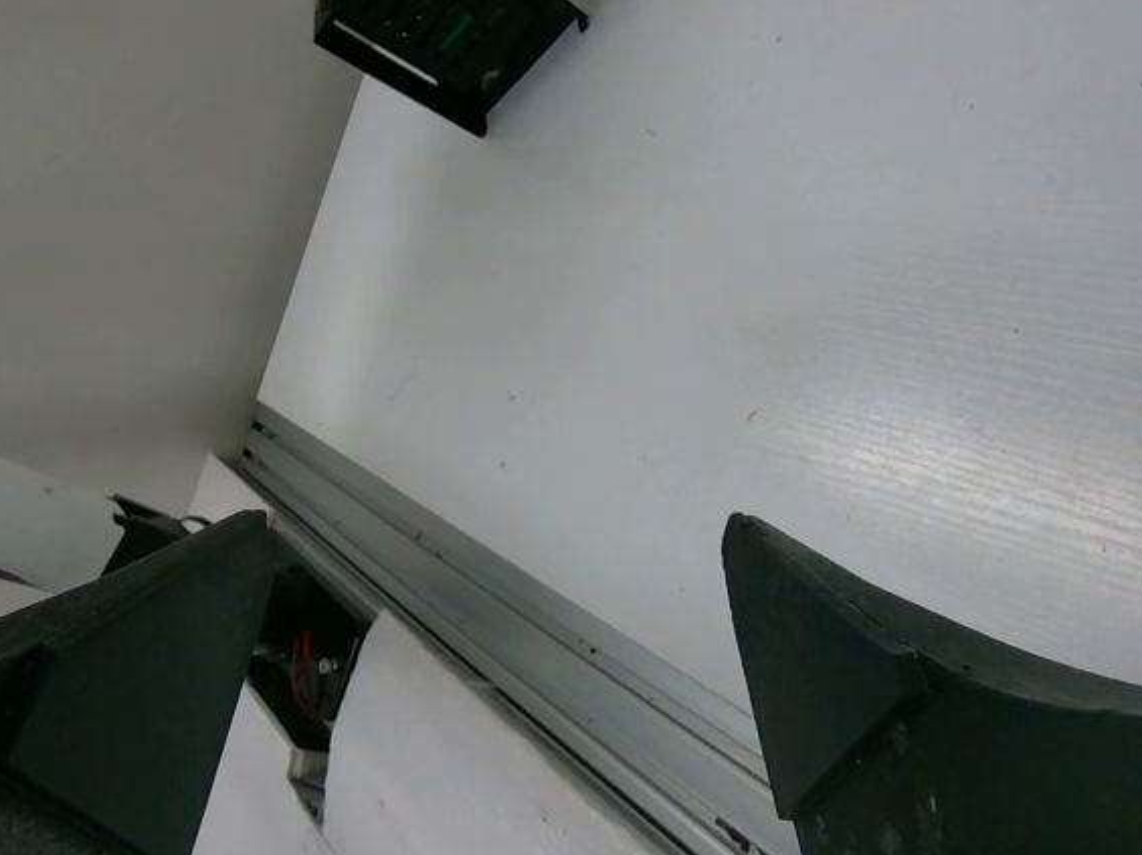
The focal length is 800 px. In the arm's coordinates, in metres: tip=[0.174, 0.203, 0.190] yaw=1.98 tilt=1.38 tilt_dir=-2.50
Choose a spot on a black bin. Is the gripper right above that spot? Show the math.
Black bin: pixel (437, 25)
Spot straight below the gripper: (936, 628)
Error right in the picture ≈ -0.189 m
Error up in the picture ≈ 0.375 m
Picture right, in the arm's axes = (cos(yaw), sin(yaw)) = (cos(1.98), sin(1.98)) = (-0.398, 0.917)
Picture up, in the arm's axes = (-sin(yaw), cos(yaw)) = (-0.917, -0.398)
Move = error right × picture right + error up × picture up = -0.189 × (-0.398, 0.917) + 0.375 × (-0.917, -0.398) = (-0.269, -0.323) m
Goal = tip + move = (0.174, 0.203) + (-0.269, -0.323) = (-0.095, -0.120) m
Length of the move = √((-0.269)² + (-0.323)²) = 0.420 m
Lined up (within 0.02 m)? 0.420 ≥ 0.02, so no
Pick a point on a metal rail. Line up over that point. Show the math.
Metal rail: pixel (530, 629)
Spot straight below the gripper: (936, 628)
Error right in the picture ≈ -0.202 m
Error up in the picture ≈ 0.023 m
Picture right, in the arm's axes = (cos(yaw), sin(yaw)) = (cos(1.98), sin(1.98)) = (-0.398, 0.917)
Picture up, in the arm's axes = (-sin(yaw), cos(yaw)) = (-0.917, -0.398)
Move = error right × picture right + error up × picture up = -0.202 × (-0.398, 0.917) + 0.023 × (-0.917, -0.398) = (0.059, -0.194) m
Goal = tip + move = (0.174, 0.203) + (0.059, -0.194) = (0.233, 0.009) m
Length of the move = √(0.059² + (-0.194)²) = 0.203 m
Lined up before the move (within 0.02 m)? 0.203 ≥ 0.02, so no
